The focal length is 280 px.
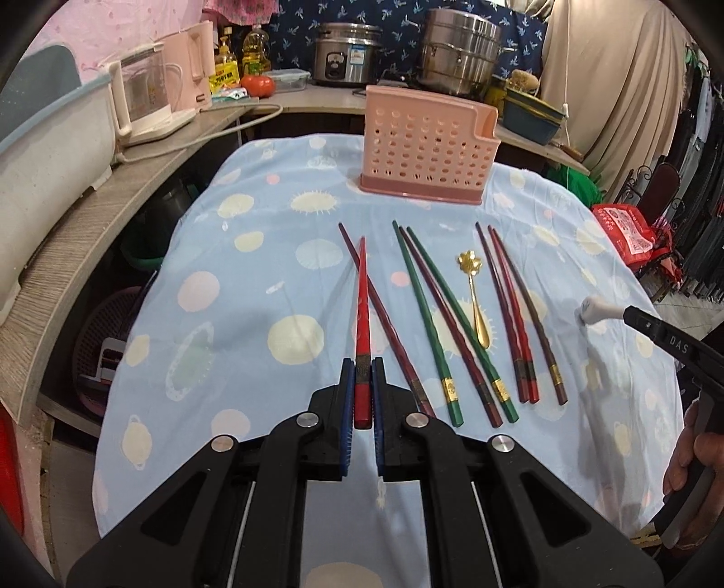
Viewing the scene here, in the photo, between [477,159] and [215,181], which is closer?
[477,159]

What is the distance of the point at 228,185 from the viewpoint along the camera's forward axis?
358 mm

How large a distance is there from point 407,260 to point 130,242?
61.8 centimetres

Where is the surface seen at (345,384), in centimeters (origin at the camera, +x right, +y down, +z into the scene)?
(-0.6, 3.3, 9.6)

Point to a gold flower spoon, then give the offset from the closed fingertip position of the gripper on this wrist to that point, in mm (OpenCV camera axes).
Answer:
[475,294], offset (116, -34, 138)

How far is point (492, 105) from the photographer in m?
0.818

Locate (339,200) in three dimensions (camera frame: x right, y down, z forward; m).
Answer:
(-0.031, -0.123, 0.352)

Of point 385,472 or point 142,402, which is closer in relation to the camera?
point 385,472

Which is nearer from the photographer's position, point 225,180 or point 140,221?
point 225,180

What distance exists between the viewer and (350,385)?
96mm

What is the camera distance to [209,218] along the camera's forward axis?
314 mm

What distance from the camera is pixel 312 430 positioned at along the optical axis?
0.069 meters

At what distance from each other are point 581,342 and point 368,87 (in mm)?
398

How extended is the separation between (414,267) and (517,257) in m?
0.146

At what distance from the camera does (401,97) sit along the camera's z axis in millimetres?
268

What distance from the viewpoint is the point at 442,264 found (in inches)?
11.44

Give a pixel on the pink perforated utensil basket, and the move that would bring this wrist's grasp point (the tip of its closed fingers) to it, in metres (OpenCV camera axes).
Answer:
[426, 145], offset (0.081, -0.224, 0.183)

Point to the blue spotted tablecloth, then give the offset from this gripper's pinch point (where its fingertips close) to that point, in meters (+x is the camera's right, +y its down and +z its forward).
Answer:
(235, 317), offset (-0.111, -0.014, 0.095)

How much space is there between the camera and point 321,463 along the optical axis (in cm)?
6.0

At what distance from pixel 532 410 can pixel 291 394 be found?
200 millimetres

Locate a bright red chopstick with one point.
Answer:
(362,308)

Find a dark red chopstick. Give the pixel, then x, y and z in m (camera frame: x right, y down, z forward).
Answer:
(385, 317), at (0.019, 0.020, 0.239)
